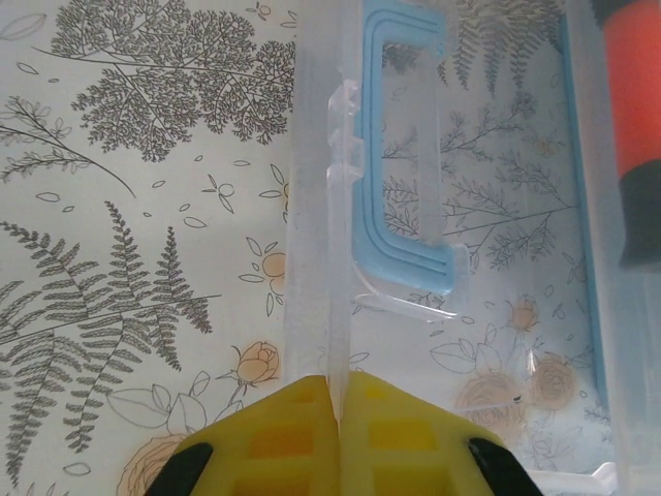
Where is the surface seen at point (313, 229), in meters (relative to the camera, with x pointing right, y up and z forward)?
(-0.010, 0.009, 0.193)

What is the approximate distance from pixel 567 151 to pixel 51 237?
0.275 meters

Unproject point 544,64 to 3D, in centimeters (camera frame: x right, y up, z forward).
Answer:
(13.2, 11.5, 24.9)

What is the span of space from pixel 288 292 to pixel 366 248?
0.159ft

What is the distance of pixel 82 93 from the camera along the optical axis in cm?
17.9

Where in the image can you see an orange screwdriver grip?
(632, 93)

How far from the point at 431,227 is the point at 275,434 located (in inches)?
6.17

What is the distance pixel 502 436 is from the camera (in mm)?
198

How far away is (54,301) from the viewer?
0.162m

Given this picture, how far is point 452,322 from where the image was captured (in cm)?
20.3

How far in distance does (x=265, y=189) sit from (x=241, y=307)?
2.22 inches

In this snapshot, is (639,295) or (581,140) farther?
(581,140)

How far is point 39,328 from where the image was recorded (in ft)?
0.521

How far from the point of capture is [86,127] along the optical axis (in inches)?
6.97

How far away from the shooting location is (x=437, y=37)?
0.200m

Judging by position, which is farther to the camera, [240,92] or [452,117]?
[452,117]

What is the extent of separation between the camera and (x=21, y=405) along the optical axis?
0.501ft

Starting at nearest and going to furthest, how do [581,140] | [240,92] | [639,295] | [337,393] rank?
[337,393]
[240,92]
[639,295]
[581,140]
